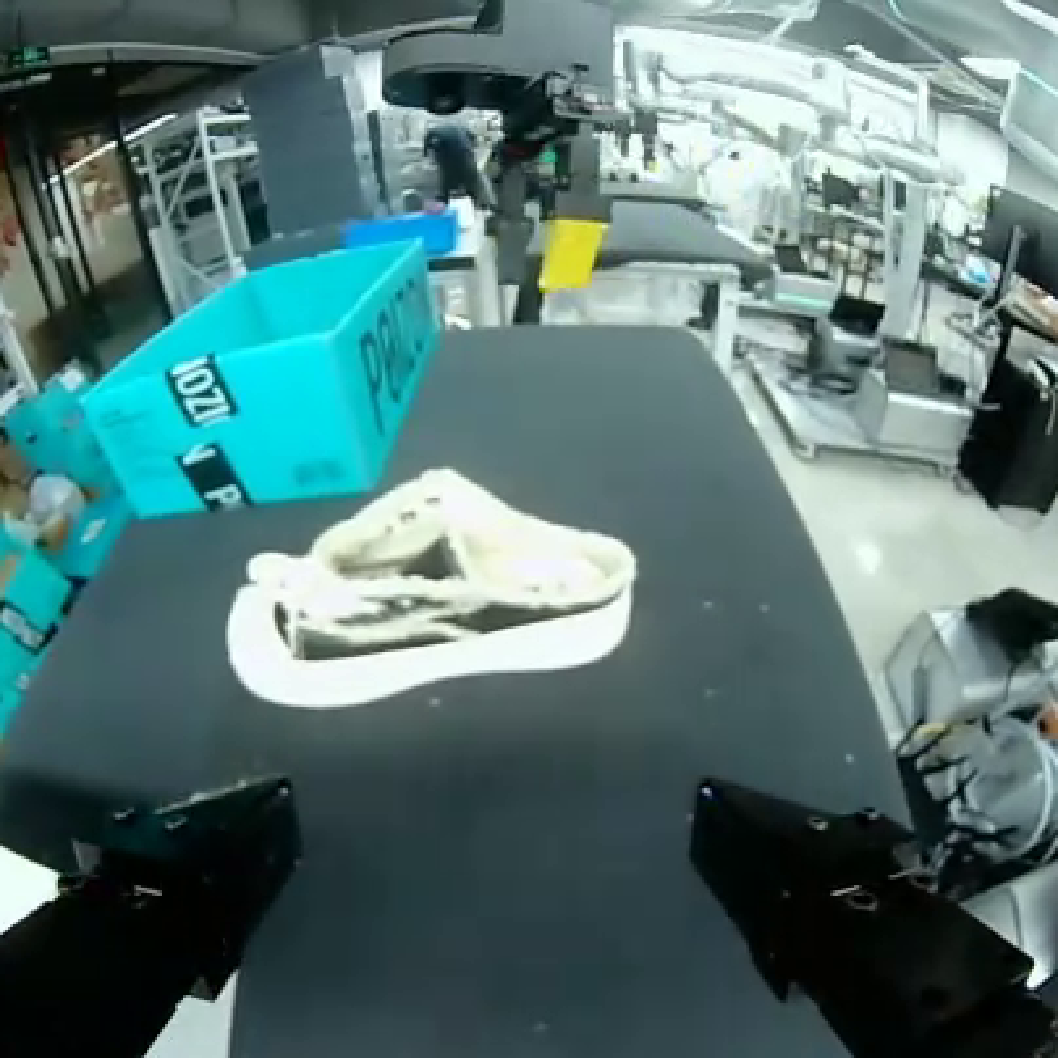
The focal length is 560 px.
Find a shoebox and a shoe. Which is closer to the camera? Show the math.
Shoebox: pixel (276, 391), depth ≈ 40.9 cm
Shoe: pixel (438, 582), depth ≈ 27.6 cm
Depths: 27.6 < 40.9
Closer to the camera: shoe
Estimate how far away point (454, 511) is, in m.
0.333
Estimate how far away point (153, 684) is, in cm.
36.2
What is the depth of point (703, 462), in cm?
48.3
